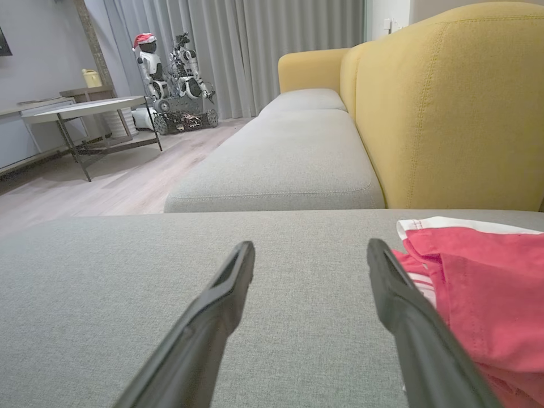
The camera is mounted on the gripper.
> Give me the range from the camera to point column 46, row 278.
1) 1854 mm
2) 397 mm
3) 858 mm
2)
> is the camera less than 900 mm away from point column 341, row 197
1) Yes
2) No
1)
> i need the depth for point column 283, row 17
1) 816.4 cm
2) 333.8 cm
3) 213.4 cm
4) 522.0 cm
2)
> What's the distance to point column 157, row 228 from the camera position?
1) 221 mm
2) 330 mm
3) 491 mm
3)
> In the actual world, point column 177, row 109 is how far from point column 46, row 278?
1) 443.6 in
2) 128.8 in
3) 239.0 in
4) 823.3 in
2)
